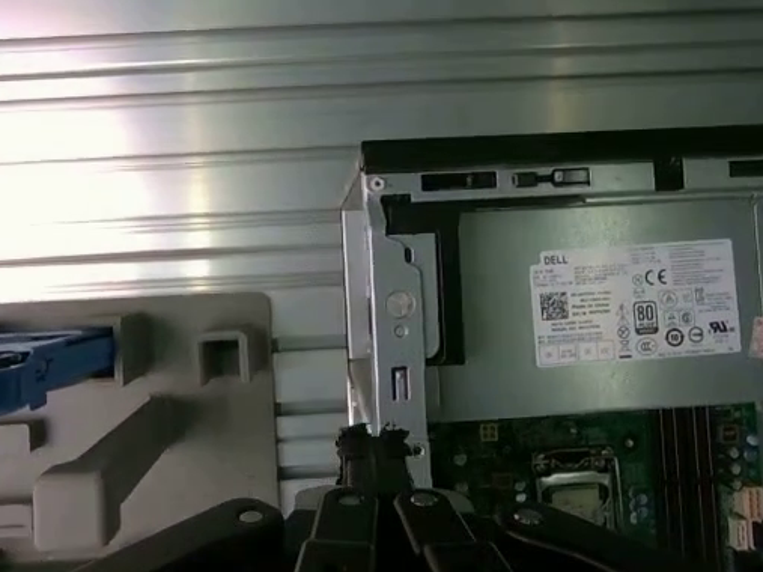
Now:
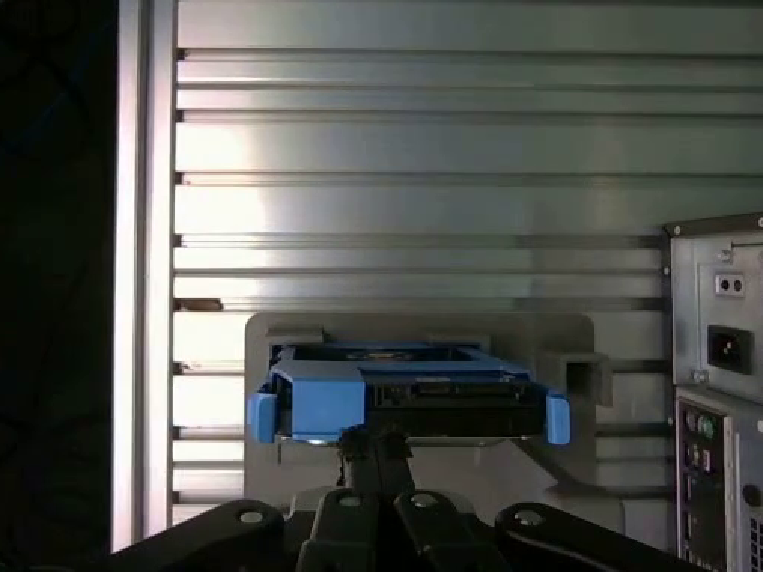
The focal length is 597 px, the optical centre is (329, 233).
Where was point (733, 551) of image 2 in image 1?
hidden
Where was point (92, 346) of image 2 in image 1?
out of view
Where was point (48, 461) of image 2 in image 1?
out of view
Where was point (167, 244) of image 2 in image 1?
out of view
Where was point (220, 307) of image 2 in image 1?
out of view
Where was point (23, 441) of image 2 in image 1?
out of view
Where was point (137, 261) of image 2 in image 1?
out of view
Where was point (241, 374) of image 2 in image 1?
out of view
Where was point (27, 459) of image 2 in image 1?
out of view
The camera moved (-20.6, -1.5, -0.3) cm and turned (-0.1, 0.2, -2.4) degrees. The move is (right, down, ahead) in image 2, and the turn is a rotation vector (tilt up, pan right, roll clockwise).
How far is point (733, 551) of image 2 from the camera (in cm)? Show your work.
Same point in image 1: hidden, so can't triangulate
Estimated depth ≈ 31.2 cm
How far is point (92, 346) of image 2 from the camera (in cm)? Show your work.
Same point in image 1: out of view, so can't triangulate
Estimated depth ≈ 115.3 cm
